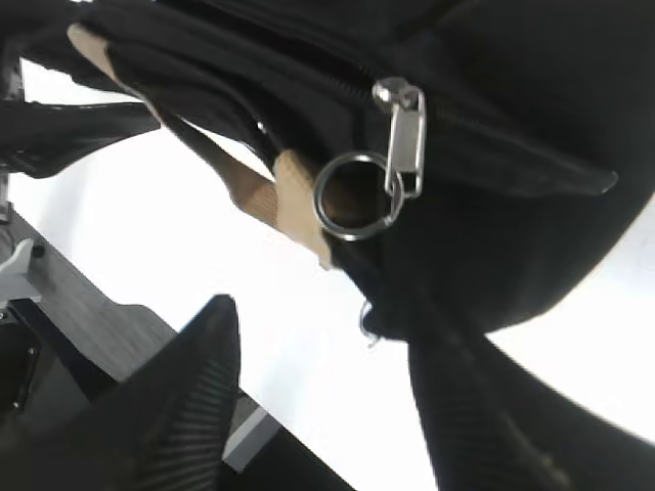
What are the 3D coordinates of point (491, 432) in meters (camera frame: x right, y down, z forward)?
(0.022, 0.028, 0.070)

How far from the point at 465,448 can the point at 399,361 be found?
0.27 metres

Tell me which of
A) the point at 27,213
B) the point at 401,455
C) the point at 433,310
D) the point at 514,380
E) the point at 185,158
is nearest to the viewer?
the point at 514,380

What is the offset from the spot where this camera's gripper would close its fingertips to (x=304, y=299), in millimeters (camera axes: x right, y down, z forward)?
(-19, 31, 269)

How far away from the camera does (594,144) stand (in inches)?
9.40

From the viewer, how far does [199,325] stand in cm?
9.9

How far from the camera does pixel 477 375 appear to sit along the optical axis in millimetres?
82

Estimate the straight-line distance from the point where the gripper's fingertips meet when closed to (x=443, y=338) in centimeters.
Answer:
3.5

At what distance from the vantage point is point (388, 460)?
35.7 centimetres

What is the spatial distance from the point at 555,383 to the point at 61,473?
0.926 feet

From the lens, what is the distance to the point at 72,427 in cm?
7.0

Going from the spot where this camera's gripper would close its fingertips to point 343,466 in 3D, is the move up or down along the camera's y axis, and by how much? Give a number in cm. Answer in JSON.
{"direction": "down", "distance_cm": 15.6}

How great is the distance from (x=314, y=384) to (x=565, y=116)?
0.860ft

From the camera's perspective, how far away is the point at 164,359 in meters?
0.09

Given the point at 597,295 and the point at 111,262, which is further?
the point at 111,262

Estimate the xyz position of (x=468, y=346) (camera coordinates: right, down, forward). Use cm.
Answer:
(2.5, 2.2, 9.2)

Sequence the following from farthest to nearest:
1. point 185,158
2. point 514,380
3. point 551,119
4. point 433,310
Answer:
point 185,158 > point 551,119 > point 433,310 > point 514,380

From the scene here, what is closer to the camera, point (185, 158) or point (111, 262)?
point (185, 158)

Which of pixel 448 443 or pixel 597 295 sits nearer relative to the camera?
pixel 448 443

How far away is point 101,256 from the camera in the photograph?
56.6cm

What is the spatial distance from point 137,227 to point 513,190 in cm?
39.6

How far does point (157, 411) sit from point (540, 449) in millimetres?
51

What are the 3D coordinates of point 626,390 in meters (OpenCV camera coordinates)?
(0.154, 0.085, 0.263)

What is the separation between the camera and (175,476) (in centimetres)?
7.3

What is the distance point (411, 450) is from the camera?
345 millimetres

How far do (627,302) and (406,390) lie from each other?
0.490 feet

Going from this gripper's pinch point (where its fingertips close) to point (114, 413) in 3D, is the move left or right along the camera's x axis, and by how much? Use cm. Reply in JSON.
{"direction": "left", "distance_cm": 2.9}
